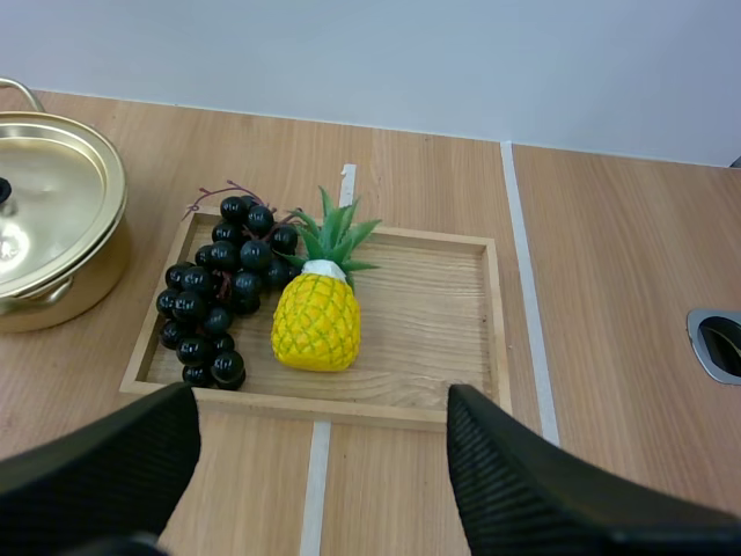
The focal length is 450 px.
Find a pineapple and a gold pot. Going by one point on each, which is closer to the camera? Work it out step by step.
Pineapple: at (315, 336), depth ~ 27.9 cm
Gold pot: at (63, 180), depth ~ 31.2 cm
Compare the depths: 27.9 < 31.2
Closer to the camera: pineapple
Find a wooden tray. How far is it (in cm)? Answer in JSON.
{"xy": [433, 323], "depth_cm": 35.3}
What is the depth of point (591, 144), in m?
0.48
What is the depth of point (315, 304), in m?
0.29
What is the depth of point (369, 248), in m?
0.38
